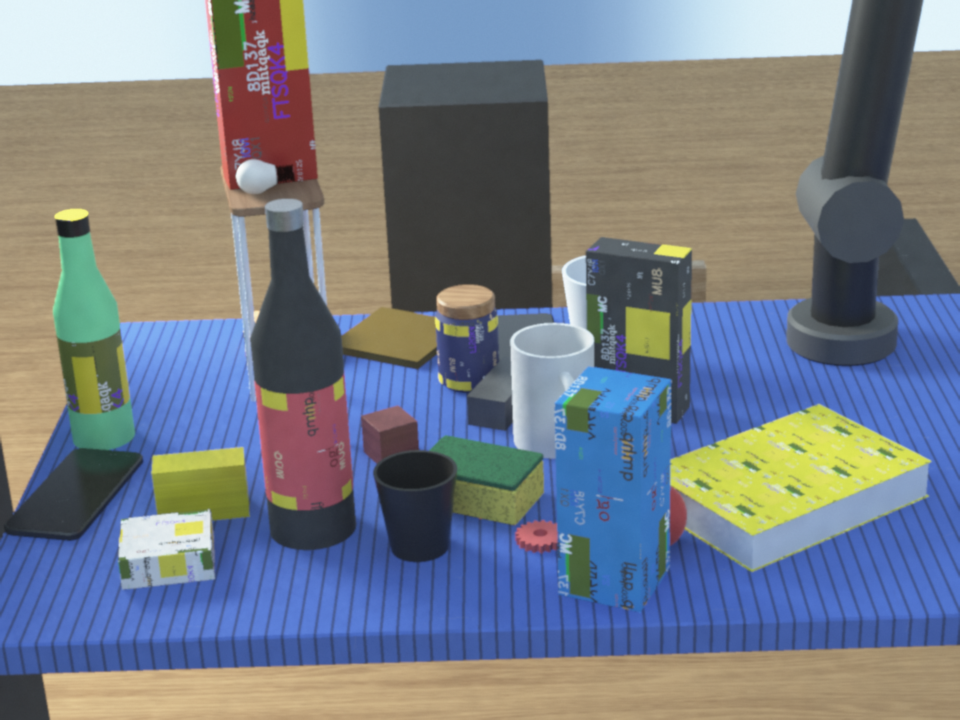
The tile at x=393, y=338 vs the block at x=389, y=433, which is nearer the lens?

the block

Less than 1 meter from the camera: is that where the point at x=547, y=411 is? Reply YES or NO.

NO

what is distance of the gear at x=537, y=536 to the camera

1.49 meters

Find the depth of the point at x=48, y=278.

4.43 meters

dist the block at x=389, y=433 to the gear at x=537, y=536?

0.20 meters

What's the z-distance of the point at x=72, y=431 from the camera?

1.68 meters

